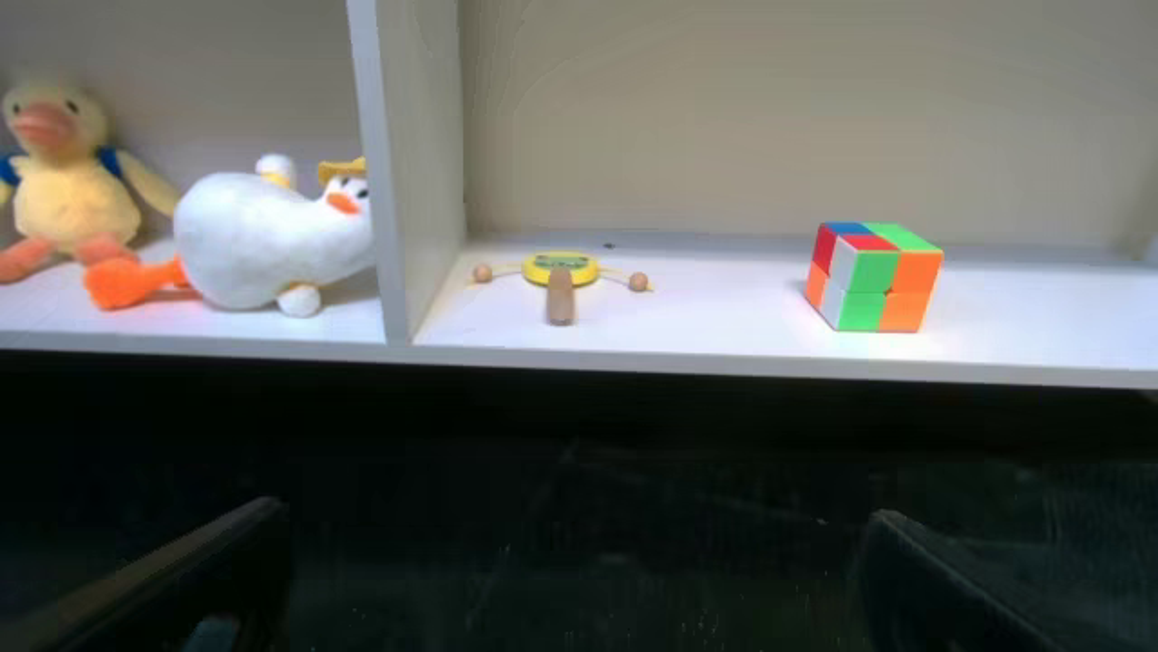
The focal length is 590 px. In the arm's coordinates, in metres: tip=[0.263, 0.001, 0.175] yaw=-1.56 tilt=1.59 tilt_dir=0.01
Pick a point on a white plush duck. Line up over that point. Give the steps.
White plush duck: at (272, 245)
Spot straight below the gripper: below the image
Gap right in the image ≈ -0.168 m
Gap up in the image ≈ 0.225 m
Image right, in the arm's axes = (cos(yaw), sin(yaw)) = (cos(-1.56), sin(-1.56)) = (0.011, -1.000)
Image up, in the arm's axes = (-sin(yaw), cos(yaw)) = (1.000, 0.011)
Move = gap right × image right + gap up × image up = -0.168 × (0.011, -1.000) + 0.225 × (1.000, 0.011) = (0.223, 0.170) m
Target = tip + move = (0.263, 0.001) + (0.223, 0.170) = (0.486, 0.171) m
Length of the move = √(0.223² + 0.170²) = 0.280 m
Lined up already (within 0.02 m)? 0.280 ≥ 0.02, so no
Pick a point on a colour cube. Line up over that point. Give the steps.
Colour cube: at (874, 270)
Spot straight below the gripper: below the image
Gap right in the image ≈ 0.156 m
Gap up in the image ≈ 0.228 m
Image right, in the arm's axes = (cos(yaw), sin(yaw)) = (cos(-1.56), sin(-1.56)) = (0.011, -1.000)
Image up, in the arm's axes = (-sin(yaw), cos(yaw)) = (1.000, 0.011)
Move = gap right × image right + gap up × image up = 0.156 × (0.011, -1.000) + 0.228 × (1.000, 0.011) = (0.230, -0.153) m
Target = tip + move = (0.263, 0.001) + (0.230, -0.153) = (0.493, -0.152) m
Length of the move = √(0.230² + (-0.153)²) = 0.276 m
Lined up already (within 0.02 m)? 0.276 ≥ 0.02, so no
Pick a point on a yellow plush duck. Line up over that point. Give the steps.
Yellow plush duck: at (66, 180)
Spot straight below the gripper: below the image
Gap right in the image ≈ -0.335 m
Gap up in the image ≈ 0.300 m
Image right, in the arm's axes = (cos(yaw), sin(yaw)) = (cos(-1.56), sin(-1.56)) = (0.011, -1.000)
Image up, in the arm's axes = (-sin(yaw), cos(yaw)) = (1.000, 0.011)
Move = gap right × image right + gap up × image up = -0.335 × (0.011, -1.000) + 0.300 × (1.000, 0.011) = (0.296, 0.338) m
Target = tip + move = (0.263, 0.001) + (0.296, 0.338) = (0.559, 0.339) m
Length of the move = √(0.296² + 0.338²) = 0.449 m
Lined up already (within 0.02 m)? 0.449 ≥ 0.02, so no
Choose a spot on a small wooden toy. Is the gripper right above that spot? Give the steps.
Small wooden toy: at (561, 270)
Spot straight below the gripper: below the image
Gap right in the image ≈ -0.015 m
Gap up in the image ≈ 0.284 m
Image right, in the arm's axes = (cos(yaw), sin(yaw)) = (cos(-1.56), sin(-1.56)) = (0.011, -1.000)
Image up, in the arm's axes = (-sin(yaw), cos(yaw)) = (1.000, 0.011)
Move = gap right × image right + gap up × image up = -0.015 × (0.011, -1.000) + 0.284 × (1.000, 0.011) = (0.284, 0.018) m
Target = tip + move = (0.263, 0.001) + (0.284, 0.018) = (0.547, 0.019) m
Length of the move = √(0.284² + 0.018²) = 0.285 m
Lined up (within 0.02 m)? 0.285 ≥ 0.02, so no
